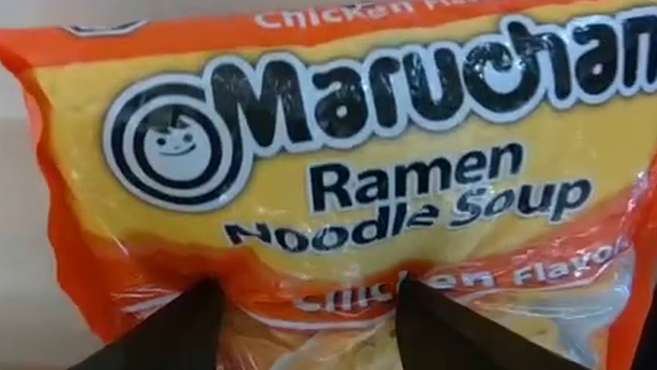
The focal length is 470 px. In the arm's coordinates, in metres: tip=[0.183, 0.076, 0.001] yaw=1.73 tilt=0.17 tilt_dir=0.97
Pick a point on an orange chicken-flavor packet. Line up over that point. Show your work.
Orange chicken-flavor packet: pixel (377, 145)
Going straight down, the gripper lands at: (310, 302)
Error right in the picture: about 0.006 m
Error up in the picture: about 0.043 m
Picture right, in the arm's axes = (cos(yaw), sin(yaw)) = (cos(1.73), sin(1.73)) = (-0.159, 0.987)
Picture up, in the arm's axes = (-sin(yaw), cos(yaw)) = (-0.987, -0.159)
Move = error right * picture right + error up * picture up = 0.006 * (-0.159, 0.987) + 0.043 * (-0.987, -0.159) = (-0.043, -0.001) m
Goal = tip + move = (0.183, 0.076) + (-0.043, -0.001) = (0.140, 0.075) m
Distance to move = sqrt((-0.043)^2 + (-0.001)^2) = 0.043 m
Lined up to begin with (within 0.02 m)? 0.043 >= 0.02, so no
